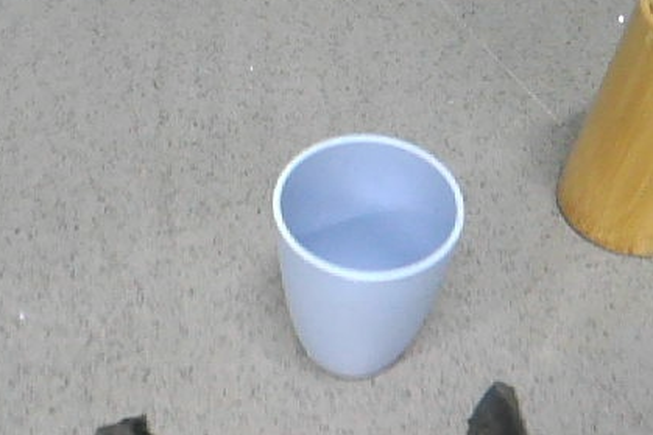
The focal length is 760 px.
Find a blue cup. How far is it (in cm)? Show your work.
Pixel: (368, 209)
Edge pixels: (359, 134), (387, 364)
Size in pixels = √((387 − 359)² + (364 − 134)²) = 232 px
True size ≈ 11.0 cm
Depth = focal length × true size ÷ size in pixels = 760 × 11.0 ÷ 232 = 36.0 cm
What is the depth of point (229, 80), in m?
0.511
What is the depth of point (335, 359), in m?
0.363
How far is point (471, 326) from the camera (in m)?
0.406
